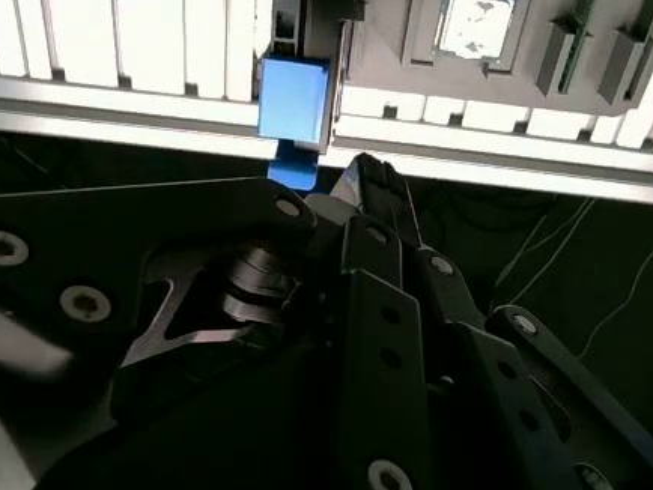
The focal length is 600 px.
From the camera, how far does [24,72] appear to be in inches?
13.78

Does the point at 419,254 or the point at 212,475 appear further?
the point at 419,254

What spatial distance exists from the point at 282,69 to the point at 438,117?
194 mm

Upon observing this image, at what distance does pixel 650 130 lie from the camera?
35.5 cm

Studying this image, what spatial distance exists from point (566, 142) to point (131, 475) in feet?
1.16

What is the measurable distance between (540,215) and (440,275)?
1326 mm

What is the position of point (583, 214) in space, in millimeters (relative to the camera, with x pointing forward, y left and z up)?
(1361, -590, 71)

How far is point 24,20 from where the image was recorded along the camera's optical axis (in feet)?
1.09

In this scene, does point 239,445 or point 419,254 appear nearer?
point 239,445

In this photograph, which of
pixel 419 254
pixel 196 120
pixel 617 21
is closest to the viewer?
pixel 419 254

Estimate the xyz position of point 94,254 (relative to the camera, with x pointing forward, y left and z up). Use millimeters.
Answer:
(81, 31, -1)

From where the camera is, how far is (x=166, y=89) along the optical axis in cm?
35.3

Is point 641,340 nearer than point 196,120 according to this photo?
No

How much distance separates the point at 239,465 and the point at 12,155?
142.9cm

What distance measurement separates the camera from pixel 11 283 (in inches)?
2.75

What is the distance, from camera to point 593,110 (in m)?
0.34

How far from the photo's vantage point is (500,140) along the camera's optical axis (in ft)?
1.19

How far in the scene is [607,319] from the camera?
5.058ft

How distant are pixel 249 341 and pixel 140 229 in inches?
1.16

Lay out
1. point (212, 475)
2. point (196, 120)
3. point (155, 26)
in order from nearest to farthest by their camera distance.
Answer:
point (212, 475)
point (155, 26)
point (196, 120)

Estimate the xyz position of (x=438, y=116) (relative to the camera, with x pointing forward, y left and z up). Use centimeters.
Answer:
(35.6, -6.7, 7.7)

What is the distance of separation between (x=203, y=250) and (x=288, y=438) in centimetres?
3.8

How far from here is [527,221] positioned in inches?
54.02
